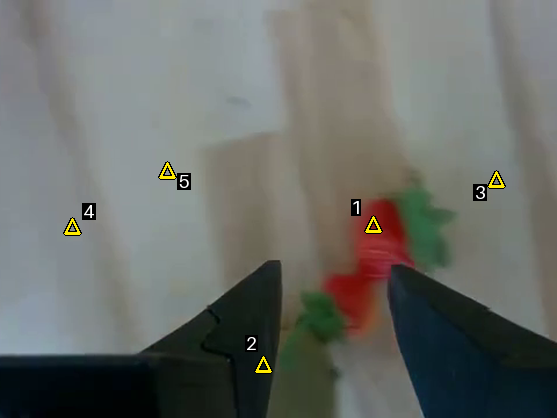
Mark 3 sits 0.143 m from the camera.
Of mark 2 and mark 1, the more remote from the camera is mark 1.
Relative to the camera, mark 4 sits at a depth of 0.177 m.
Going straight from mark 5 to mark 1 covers 0.091 m.
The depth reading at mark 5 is 0.167 m.
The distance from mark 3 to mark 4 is 0.184 m.
